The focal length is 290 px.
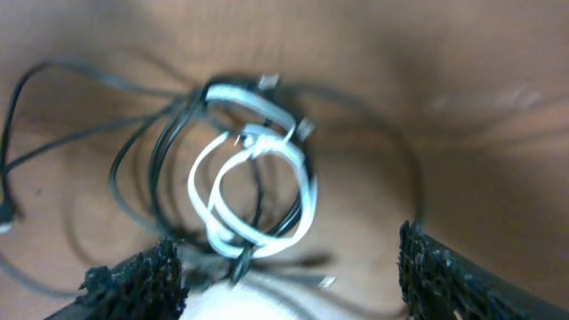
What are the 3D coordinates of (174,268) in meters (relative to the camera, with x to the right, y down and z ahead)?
(-0.036, 0.037, 0.095)

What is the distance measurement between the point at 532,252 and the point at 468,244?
0.145 ft

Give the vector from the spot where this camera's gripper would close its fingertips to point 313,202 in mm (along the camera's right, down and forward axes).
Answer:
(26, 1, 141)

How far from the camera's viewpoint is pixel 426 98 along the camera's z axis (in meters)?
0.24

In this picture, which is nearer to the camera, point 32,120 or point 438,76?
point 438,76

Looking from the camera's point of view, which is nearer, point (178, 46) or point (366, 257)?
point (366, 257)

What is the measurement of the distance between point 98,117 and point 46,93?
0.07m

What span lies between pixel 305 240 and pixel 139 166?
0.16 metres

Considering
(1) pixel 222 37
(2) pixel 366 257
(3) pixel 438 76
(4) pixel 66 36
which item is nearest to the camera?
(2) pixel 366 257

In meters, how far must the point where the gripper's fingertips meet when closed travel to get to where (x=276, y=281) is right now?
0.15

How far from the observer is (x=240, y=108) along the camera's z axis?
0.26 m

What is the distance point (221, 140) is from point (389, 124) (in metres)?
0.14

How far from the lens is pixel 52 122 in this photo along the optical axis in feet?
0.92

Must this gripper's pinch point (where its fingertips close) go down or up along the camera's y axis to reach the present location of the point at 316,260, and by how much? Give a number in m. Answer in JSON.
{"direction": "down", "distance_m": 0.045}

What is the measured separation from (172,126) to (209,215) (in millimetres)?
89

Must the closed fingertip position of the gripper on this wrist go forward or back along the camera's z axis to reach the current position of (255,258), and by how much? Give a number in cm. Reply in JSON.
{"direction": "forward", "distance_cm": 13.7}

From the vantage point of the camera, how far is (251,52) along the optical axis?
10.61 inches

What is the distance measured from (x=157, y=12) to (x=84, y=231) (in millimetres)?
222

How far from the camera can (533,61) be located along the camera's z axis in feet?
0.78

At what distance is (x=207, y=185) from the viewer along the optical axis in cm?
24.8

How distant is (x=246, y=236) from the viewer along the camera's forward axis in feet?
0.77

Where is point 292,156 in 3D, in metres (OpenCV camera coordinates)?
(0.009, -0.002, 0.245)

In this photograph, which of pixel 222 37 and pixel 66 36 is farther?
pixel 66 36

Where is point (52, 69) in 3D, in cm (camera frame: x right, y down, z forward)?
(-23.4, -9.1, 29.2)

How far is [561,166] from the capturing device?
22.0 centimetres

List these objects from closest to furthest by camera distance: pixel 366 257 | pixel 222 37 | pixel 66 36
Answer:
pixel 366 257 → pixel 222 37 → pixel 66 36

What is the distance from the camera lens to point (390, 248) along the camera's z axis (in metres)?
0.22
